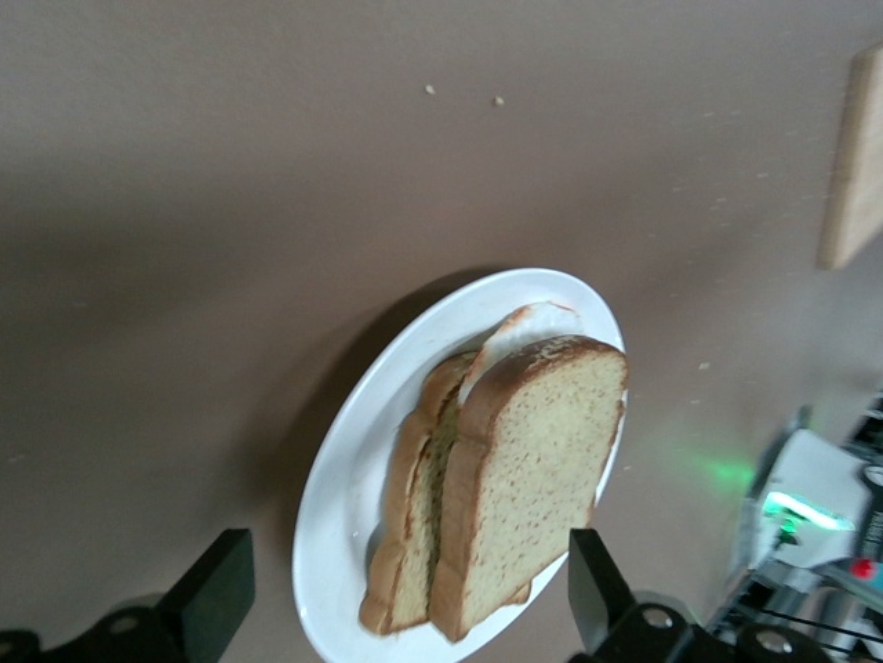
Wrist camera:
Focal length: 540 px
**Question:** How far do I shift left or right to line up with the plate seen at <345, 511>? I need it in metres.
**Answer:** left: 0.034

